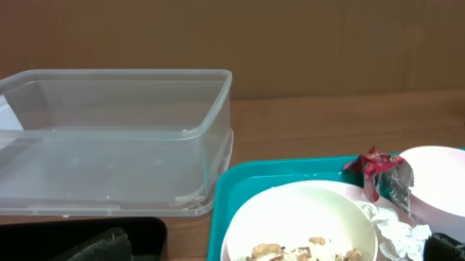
From the camera's own point of view, is the black tray seen at (17, 248) toward its right or left? Answer in JSON. Answer: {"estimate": "left"}
Mirror this picture across its horizontal midline: is the black tray seen at (17, 248) now right or left of centre? Answer in JSON. Answer: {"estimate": "left"}
